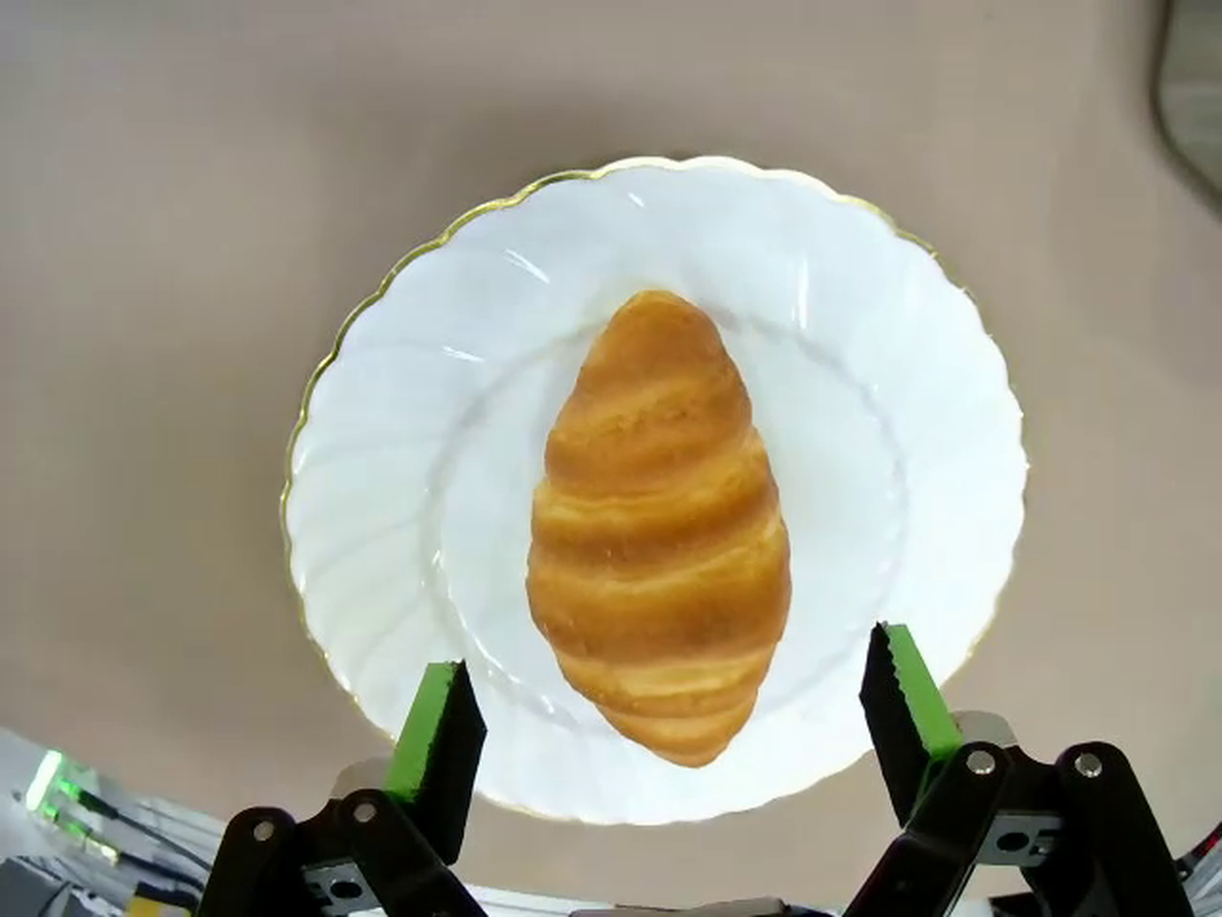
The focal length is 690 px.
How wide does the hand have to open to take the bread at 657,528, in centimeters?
The width of the bread at 657,528 is 6.5 centimeters.
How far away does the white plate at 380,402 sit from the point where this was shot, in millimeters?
The z-distance from the camera to the white plate at 380,402 is 171 millimeters.
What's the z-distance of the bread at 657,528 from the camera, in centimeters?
The camera is separated from the bread at 657,528 by 15.8 centimeters.
